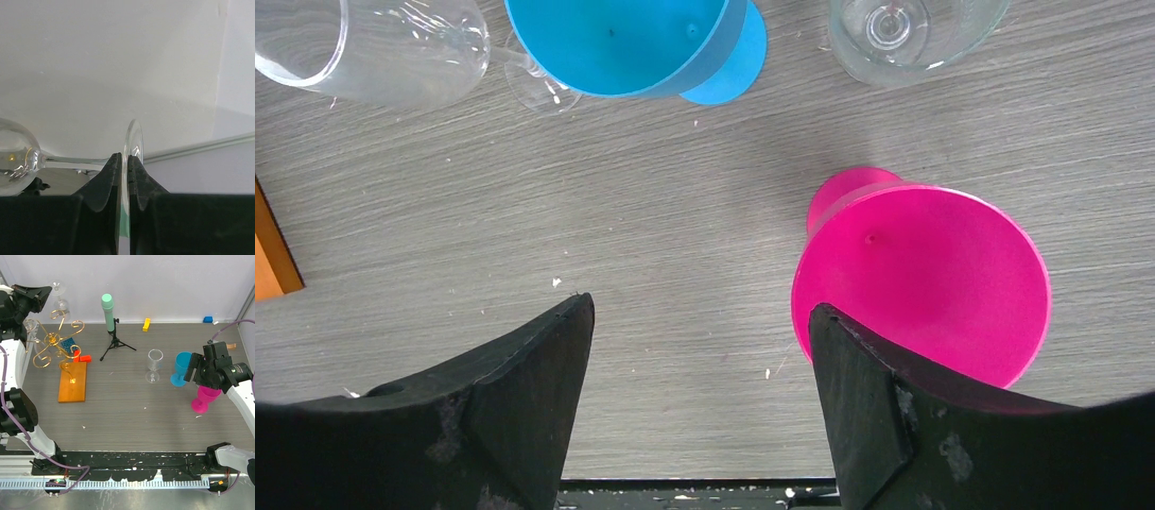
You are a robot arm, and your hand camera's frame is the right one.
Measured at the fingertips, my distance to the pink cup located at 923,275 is 8.2 centimeters.
